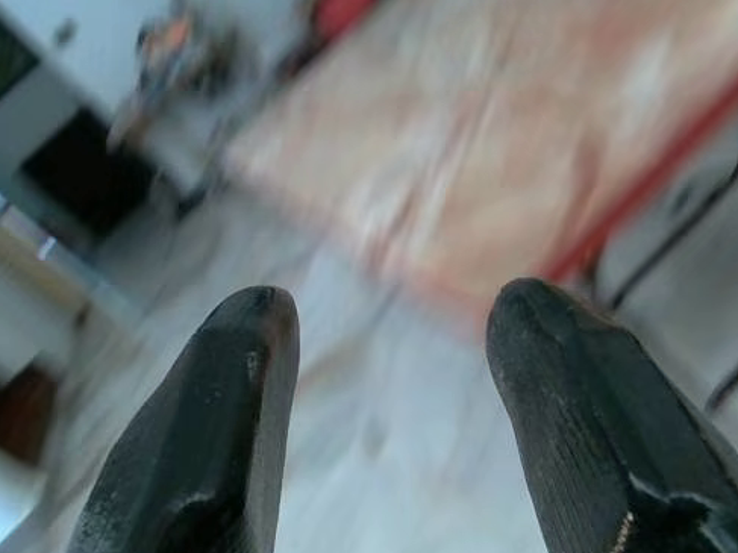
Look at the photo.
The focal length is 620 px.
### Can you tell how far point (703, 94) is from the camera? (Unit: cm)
~30.6cm.

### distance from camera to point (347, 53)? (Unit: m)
~0.916m.

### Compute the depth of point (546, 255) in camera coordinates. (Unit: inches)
~11.4in.

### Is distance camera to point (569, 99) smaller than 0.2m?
No.

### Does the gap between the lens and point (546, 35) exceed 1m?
No.

